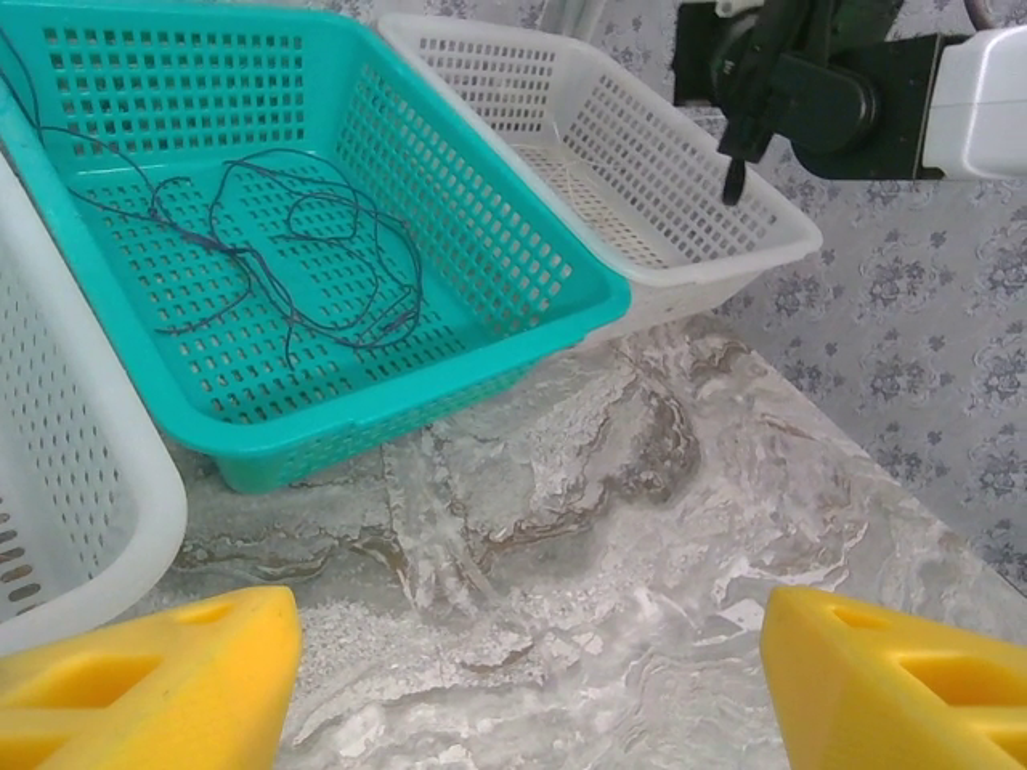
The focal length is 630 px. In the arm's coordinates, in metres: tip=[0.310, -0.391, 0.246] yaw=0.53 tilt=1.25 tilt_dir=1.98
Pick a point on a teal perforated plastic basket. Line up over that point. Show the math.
Teal perforated plastic basket: at (401, 409)
Going straight down, the gripper lands: below the picture
Offset right in the picture: about -0.017 m
Offset up in the picture: about 0.136 m
Picture right, in the arm's axes = (cos(yaw), sin(yaw)) = (cos(0.53), sin(0.53)) = (0.863, 0.506)
Picture up, in the arm's axes = (-sin(yaw), cos(yaw)) = (-0.506, 0.863)
Move = offset right * picture right + offset up * picture up = -0.017 * (0.863, 0.506) + 0.136 * (-0.506, 0.863) = (-0.083, 0.109) m
Target = tip + move = (0.310, -0.391) + (-0.083, 0.109) = (0.227, -0.282) m
Distance to move = sqrt((-0.083)^2 + 0.109^2) = 0.137 m
Lined up before moving (within 0.02 m)? 0.137 >= 0.02, so no
